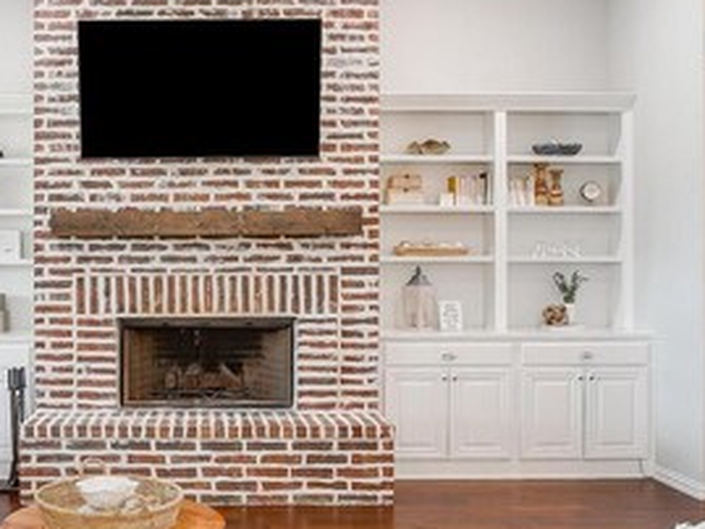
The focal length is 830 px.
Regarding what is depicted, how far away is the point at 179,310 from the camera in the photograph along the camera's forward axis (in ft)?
15.4

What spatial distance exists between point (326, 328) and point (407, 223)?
1.09 meters

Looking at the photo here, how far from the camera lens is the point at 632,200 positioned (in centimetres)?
548

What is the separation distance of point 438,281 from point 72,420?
250 centimetres

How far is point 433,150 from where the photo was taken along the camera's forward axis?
17.8ft

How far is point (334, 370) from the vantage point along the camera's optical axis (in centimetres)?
481

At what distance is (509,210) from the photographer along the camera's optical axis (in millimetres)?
5444

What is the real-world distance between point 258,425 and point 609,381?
216 centimetres

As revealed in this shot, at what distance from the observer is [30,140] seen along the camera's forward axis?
5108 millimetres

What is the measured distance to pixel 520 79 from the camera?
5702 mm

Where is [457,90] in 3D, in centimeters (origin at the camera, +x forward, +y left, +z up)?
(561, -65, 113)

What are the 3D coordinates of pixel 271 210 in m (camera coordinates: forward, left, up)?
(4.69, 0.47, 0.30)

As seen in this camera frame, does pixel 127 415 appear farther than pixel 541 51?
No

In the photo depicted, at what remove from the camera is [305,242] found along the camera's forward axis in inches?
188

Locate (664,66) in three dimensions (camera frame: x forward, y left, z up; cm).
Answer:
(517, -176, 114)

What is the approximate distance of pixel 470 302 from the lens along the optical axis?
5.58 metres

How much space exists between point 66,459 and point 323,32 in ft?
9.05

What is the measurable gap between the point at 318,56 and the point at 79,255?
1.76 meters

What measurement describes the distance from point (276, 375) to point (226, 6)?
2139 millimetres

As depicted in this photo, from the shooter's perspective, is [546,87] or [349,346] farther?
[546,87]

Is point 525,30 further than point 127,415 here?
Yes
